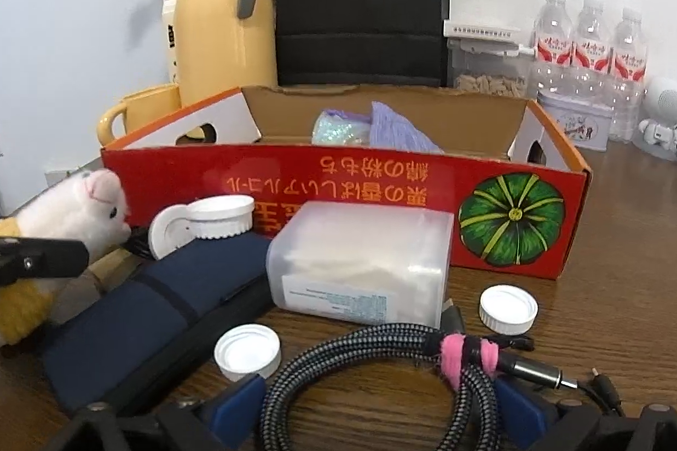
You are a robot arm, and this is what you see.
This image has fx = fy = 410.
Which way across the photo must the cardboard box at (514, 180) be dragged so that it reaches the frosted plastic container at (343, 262)? Choose right or left.
A) left B) right
A
Starting at the cardboard box at (514, 180) in the picture, would you move down or up to reach the frosted plastic container at (343, 262)?
A) down B) up
A
Would a 2 inches gap between the fingers be too small for the frosted plastic container at (343, 262)?
A) Yes B) No
A
